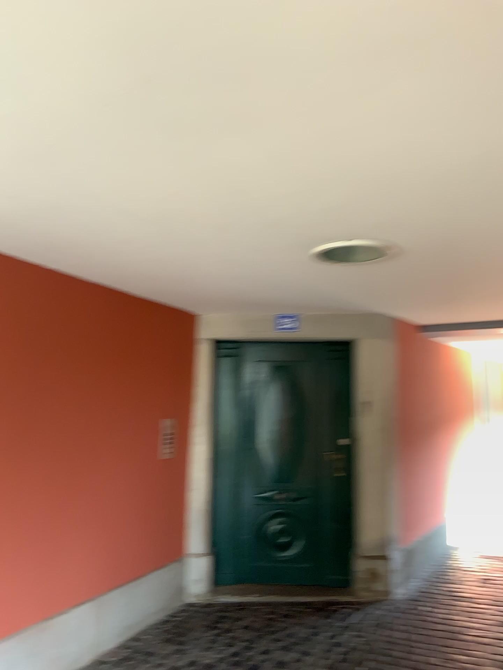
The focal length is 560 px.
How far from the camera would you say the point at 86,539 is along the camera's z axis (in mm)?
3102

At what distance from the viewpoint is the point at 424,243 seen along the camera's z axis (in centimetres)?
244

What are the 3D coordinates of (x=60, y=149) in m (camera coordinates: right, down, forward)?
(-0.53, -0.51, 1.56)

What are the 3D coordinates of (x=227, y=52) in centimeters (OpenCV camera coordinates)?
(-5, -57, 114)

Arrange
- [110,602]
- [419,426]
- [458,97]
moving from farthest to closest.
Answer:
[419,426] > [110,602] > [458,97]

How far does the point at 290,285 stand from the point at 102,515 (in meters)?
1.72

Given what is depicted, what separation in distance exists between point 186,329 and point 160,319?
34 cm

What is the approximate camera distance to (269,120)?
1414mm

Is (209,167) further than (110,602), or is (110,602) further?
(110,602)

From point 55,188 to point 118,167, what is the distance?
288 mm

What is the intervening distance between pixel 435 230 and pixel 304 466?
254cm

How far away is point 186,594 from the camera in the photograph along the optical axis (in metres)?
3.93

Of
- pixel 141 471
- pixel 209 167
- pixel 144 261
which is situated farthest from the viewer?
pixel 141 471

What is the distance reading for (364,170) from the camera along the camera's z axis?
170 cm

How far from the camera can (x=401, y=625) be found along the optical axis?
138 inches

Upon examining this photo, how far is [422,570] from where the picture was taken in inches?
174

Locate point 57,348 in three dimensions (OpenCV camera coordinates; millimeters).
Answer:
(-1029, 79, 2963)

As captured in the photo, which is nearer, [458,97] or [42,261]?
[458,97]

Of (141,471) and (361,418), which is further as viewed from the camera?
(361,418)

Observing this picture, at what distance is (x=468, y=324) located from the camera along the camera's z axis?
477cm

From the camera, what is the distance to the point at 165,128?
56.9 inches

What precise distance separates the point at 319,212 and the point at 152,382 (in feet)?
6.74

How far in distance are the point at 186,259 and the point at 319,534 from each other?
2565mm
